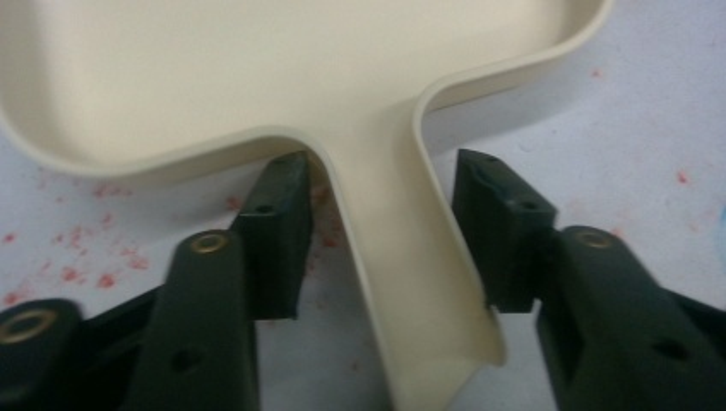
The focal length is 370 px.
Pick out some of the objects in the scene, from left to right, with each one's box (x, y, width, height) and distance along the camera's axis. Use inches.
1. red crumb: [3, 293, 18, 14]; 3.9 in
2. red crumb: [62, 267, 18, 16]; 4.0 in
3. red crumb: [96, 274, 20, 14]; 4.0 in
4. red crumb: [226, 195, 17, 16]; 4.2 in

